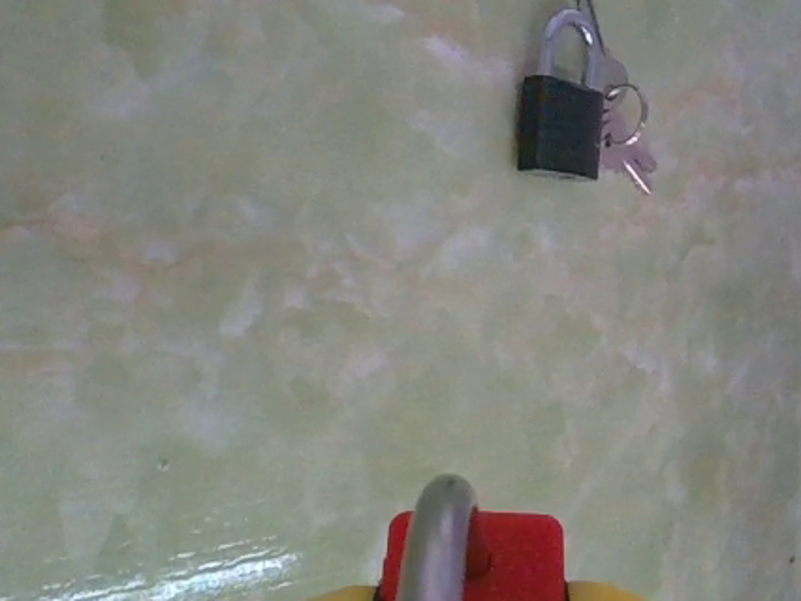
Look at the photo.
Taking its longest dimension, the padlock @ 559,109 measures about 5.1 cm.
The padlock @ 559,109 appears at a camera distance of 22.3 cm.
